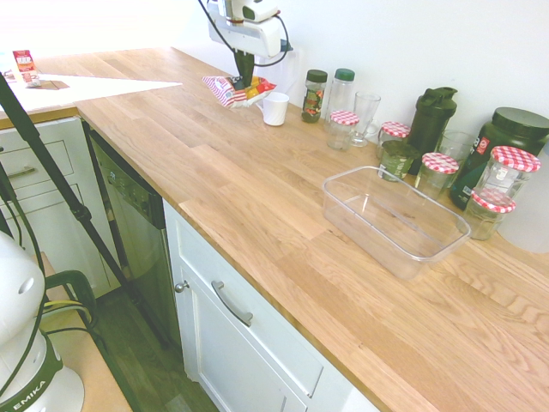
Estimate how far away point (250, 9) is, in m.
0.665
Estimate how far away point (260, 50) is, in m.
0.730
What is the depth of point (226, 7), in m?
0.687
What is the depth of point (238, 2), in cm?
66.8
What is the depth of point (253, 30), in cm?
71.3
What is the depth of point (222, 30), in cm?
77.0
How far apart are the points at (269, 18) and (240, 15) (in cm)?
6.1
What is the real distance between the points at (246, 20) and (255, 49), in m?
0.065
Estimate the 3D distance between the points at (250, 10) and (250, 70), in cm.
16.1
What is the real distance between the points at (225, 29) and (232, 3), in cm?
9.4
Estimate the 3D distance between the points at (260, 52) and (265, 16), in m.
0.079
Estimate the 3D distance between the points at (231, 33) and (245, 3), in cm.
10.0
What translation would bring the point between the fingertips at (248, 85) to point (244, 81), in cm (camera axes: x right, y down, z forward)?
-1.0, -0.4, -1.4
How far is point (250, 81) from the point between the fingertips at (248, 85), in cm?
1.8
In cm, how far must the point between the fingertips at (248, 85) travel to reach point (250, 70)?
4.7
